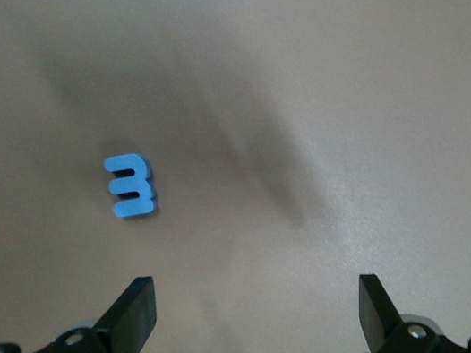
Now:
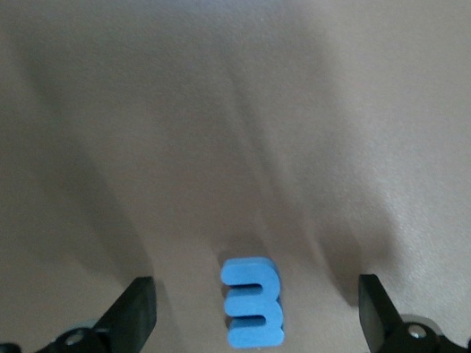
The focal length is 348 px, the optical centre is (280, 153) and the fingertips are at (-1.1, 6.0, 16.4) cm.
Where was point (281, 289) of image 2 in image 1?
[151, 172]
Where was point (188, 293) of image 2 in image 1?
[84, 182]
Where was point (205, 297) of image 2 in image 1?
[97, 184]
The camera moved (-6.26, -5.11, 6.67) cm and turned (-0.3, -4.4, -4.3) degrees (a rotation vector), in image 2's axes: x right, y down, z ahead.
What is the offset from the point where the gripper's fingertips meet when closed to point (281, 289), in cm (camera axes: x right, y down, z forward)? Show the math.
Same point in image 1: (151, 172)
Lens distortion: small
Corrected for the turn = (151, 172) rotated by (0.3, 4.4, 4.3) degrees = (180, 161)
Shift in y = 161 − 289 = -128 px
Pixels from centre = 161 − 153 = 8 px
Depth = (focal length × move down − pixels from centre × move ahead) ÷ shift = (348 × (-5.11) − 8 × 6.67) ÷ (-128) = (-1778.28 − 53.36) ÷ (-128) = -1831.64 ÷ (-128) = 14.3 cm
Right of the camera = (x − centre x) × depth ÷ focal length = (281 − 280) × 14.3 ÷ 348 = 0.0 cm
Down from the camera = (y − centre y) × depth ÷ focal length = (289 − 153) × 14.3 ÷ 348 = 5.6 cm
From the fingertips = (right, down, depth) − fingertips = (0.0, 5.6, 14.3) − (-1.1, 6.0, 16.4) = (1.1, -0.4, -2.1) cm
Between the fingers? yes
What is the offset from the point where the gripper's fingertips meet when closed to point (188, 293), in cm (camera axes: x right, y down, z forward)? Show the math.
Same point in image 1: (84, 182)
Lens distortion: small
Corrected for the turn = (84, 182) rotated by (0.3, 4.4, 4.3) degrees = (116, 166)
Shift in y = 166 − 293 = -127 px
Pixels from centre = 166 − 153 = 13 px
Depth = (focal length × move down − pixels from centre × move ahead) ÷ shift = (348 × (-5.11) − 13 × 6.67) ÷ (-127) = (-1778.28 − 86.71) ÷ (-127) = -1864.99 ÷ (-127) = 14.7 cm
Right of the camera = (x − centre x) × depth ÷ focal length = (188 − 280) × 14.7 ÷ 348 = -3.9 cm
Down from the camera = (y − centre y) × depth ÷ focal length = (293 − 153) × 14.7 ÷ 348 = 5.9 cm
From the fingertips = (right, down, depth) − fingertips = (-3.9, 5.9, 14.7) − (-1.1, 6.0, 16.4) = (-2.8, -0.1, -1.7) cm
Between the fingers? maybe
